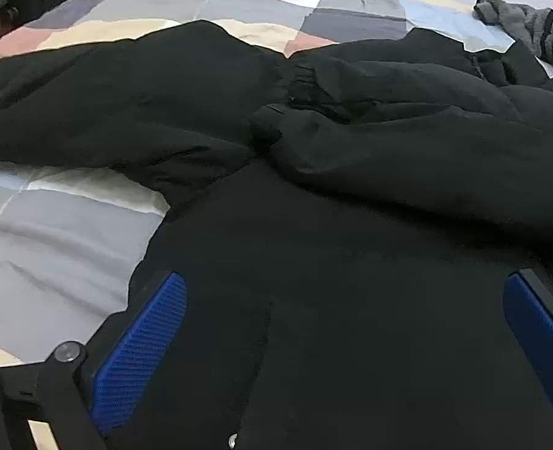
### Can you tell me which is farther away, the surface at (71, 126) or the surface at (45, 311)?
The surface at (71, 126), by depth.

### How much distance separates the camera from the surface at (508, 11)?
60 cm.

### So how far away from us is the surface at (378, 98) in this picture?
Maybe 26 cm.

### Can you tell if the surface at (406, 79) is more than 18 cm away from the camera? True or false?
true

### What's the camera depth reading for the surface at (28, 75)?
Its depth is about 30 cm.

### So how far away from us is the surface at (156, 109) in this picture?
About 28 cm.

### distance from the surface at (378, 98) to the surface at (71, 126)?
My estimate is 25 cm.

